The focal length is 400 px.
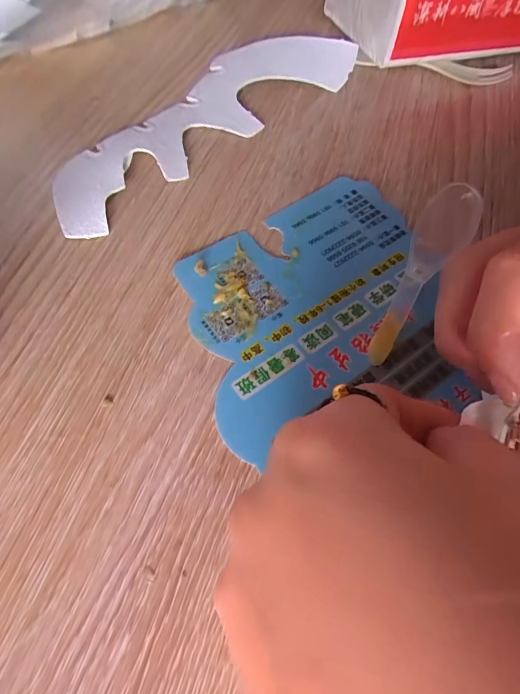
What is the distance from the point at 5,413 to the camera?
0.495 ft

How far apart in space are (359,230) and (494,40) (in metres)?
0.18

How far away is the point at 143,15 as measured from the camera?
0.28 meters

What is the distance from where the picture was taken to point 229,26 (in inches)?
12.10

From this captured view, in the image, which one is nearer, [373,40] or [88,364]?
[88,364]

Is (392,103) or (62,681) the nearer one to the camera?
(62,681)

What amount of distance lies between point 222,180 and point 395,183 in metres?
0.09

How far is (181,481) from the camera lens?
5.52 inches

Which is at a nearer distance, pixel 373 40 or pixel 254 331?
pixel 254 331

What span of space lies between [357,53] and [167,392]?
0.847 ft

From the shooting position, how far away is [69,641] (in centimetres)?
11.7

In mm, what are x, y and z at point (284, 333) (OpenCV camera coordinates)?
(10, -6, 169)

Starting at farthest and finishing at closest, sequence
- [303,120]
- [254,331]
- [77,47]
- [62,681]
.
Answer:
[77,47], [303,120], [254,331], [62,681]

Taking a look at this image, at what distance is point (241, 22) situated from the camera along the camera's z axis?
0.31 metres

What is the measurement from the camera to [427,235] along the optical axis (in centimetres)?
18.8

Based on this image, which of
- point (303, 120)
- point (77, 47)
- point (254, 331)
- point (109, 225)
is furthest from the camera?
point (77, 47)

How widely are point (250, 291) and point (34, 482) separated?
0.361ft

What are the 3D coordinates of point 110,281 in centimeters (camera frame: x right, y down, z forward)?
(-6.7, -3.0, 18.2)

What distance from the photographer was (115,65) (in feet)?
0.87

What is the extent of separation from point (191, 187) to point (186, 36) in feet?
0.52

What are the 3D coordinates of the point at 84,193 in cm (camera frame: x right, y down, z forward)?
(-8.7, -7.6, 19.9)

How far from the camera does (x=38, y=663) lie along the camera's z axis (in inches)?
4.50

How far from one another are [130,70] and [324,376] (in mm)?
244
